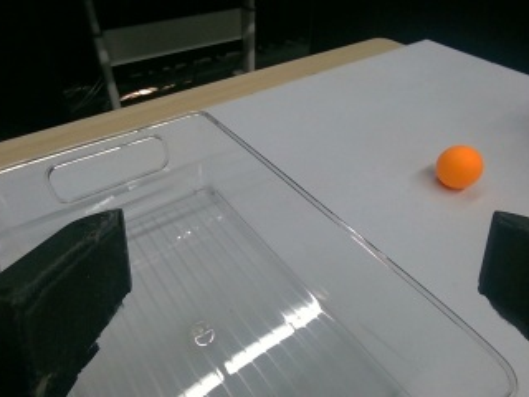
Input: Do you know how wide the ball is?
Output: 0.044 m
Input: Taking depth into account, what's the distance between the ball at (460, 167) and the tray at (195, 273)?
Output: 0.245 m
Input: Which of the two, the tray or the ball, is further from the camera?
Output: the ball
